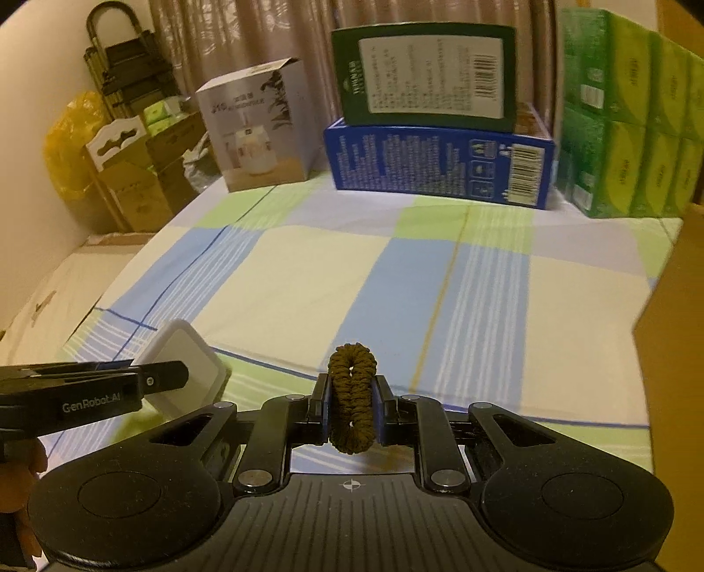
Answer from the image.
Tell me how far it is between pixel <410, 109> and pixel <485, 287>. I need it in cm.
Answer:
21.5 cm.
Camera-wise, pixel <221, 263> or pixel <311, 114>, which is closer?
Answer:
Pixel <221, 263>.
How far is pixel <445, 129> beyond pixel <485, 287> as seen from the camera (cm)?
Answer:
4.8 cm.
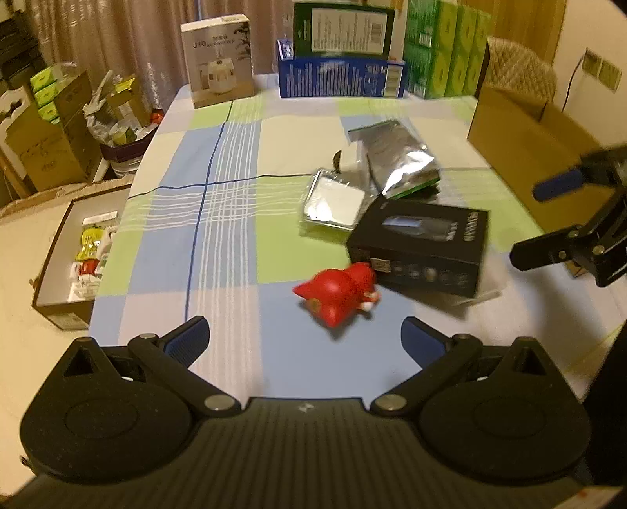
Tell me how far it is between pixel <433, 313> and pixel <194, 12>. I need it in cm.
Answer:
156.9 cm.
Camera-wise, pixel <226, 180> or pixel <553, 183>, which is closer?
Answer:
Pixel <553, 183>.
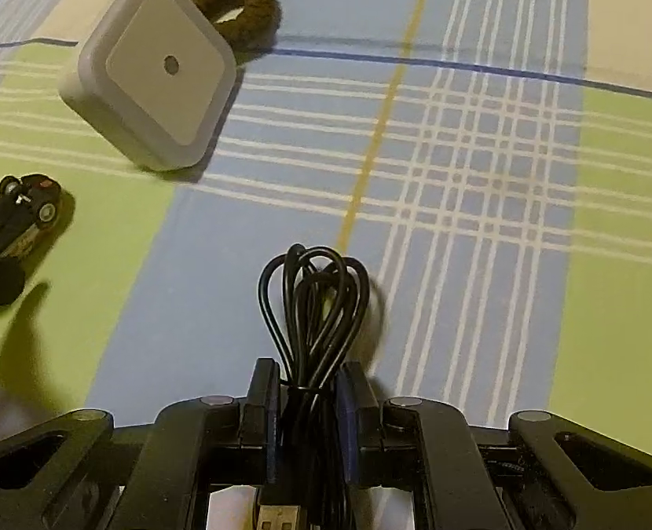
Tell me how far it is between pixel <99, 469> and pixel <152, 442>. I need it in cm.
Answer:
0.9 cm.
Camera-wise, pixel <152, 442> or pixel <48, 235>, which is closer?
Answer:
Pixel <152, 442>.
